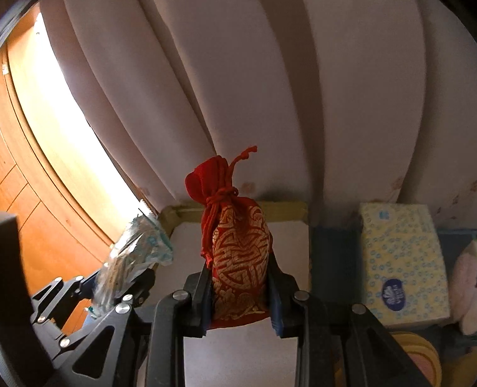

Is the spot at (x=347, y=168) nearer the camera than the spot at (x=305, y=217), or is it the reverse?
spot at (x=347, y=168)
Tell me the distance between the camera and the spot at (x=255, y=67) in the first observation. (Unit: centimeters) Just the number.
10.5
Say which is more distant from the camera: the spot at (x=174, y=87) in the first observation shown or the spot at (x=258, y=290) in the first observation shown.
spot at (x=174, y=87) in the first observation shown
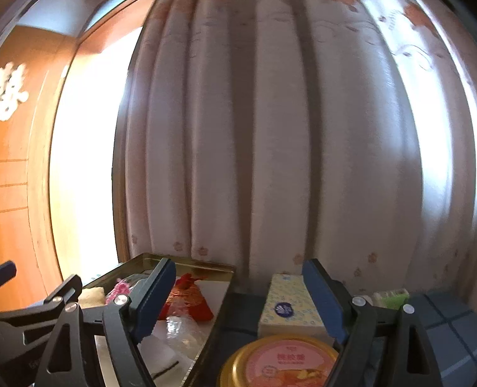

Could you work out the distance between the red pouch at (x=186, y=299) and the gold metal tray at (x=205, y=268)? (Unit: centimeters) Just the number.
9.8
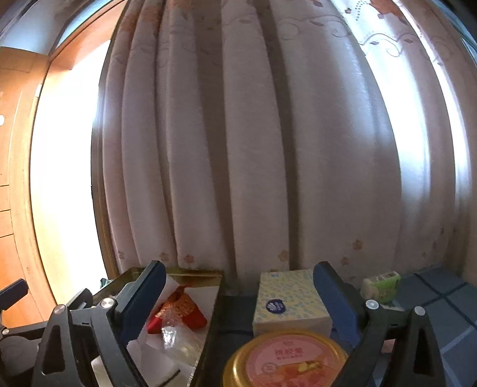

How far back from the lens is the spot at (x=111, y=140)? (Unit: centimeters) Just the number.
28.4
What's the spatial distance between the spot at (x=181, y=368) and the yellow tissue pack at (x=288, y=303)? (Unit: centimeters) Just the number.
14.4
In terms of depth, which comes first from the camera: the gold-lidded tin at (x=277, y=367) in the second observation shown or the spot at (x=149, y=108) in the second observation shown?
gold-lidded tin at (x=277, y=367) in the second observation shown
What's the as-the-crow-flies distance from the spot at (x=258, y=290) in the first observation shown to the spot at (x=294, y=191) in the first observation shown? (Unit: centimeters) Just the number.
12.7
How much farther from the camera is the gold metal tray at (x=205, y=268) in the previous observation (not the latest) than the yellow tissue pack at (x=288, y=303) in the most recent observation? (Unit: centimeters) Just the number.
11.9
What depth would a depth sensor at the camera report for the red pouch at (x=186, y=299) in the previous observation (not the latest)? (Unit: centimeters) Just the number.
21.8
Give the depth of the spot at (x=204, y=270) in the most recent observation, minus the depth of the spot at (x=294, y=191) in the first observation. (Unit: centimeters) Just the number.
12.0
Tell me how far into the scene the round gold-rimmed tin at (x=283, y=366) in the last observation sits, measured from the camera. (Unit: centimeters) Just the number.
10.5
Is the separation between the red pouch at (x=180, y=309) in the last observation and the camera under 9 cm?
No.
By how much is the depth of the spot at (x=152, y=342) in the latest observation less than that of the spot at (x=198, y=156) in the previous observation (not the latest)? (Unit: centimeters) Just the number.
10.1
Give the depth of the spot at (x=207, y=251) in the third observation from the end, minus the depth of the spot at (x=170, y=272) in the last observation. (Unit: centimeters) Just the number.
-22.4
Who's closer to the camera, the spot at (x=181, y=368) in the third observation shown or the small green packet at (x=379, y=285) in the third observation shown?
spot at (x=181, y=368) in the third observation shown
